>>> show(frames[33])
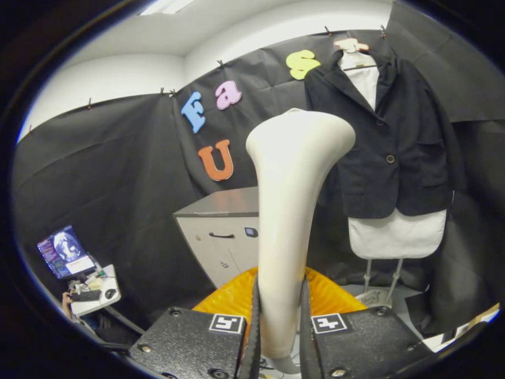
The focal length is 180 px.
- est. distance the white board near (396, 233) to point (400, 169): 24 cm
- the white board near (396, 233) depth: 43 cm
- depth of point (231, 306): 8 cm
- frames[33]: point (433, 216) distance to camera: 33 cm
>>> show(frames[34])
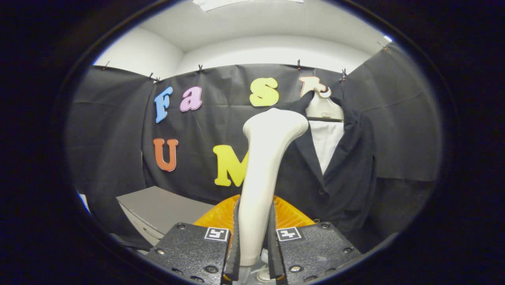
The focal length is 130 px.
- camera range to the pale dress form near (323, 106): 37 cm
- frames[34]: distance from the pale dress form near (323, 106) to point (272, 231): 43 cm
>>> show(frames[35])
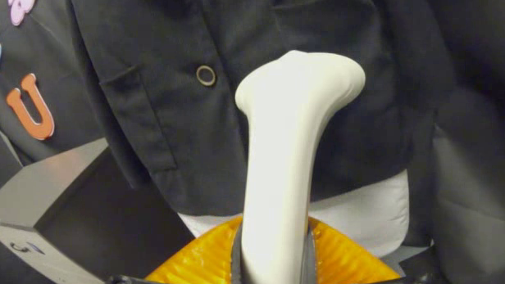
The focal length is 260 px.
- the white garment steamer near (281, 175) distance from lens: 13 cm
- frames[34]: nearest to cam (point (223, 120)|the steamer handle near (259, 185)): The steamer handle near (259, 185)
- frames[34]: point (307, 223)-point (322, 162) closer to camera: Point (307, 223)
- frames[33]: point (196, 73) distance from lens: 120 cm
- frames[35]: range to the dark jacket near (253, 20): 23 cm
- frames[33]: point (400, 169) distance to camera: 40 cm
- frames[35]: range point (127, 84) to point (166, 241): 43 cm
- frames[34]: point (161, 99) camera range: 85 cm
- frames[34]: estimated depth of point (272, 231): 7 cm
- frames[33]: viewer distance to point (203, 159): 140 cm
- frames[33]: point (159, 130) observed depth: 124 cm
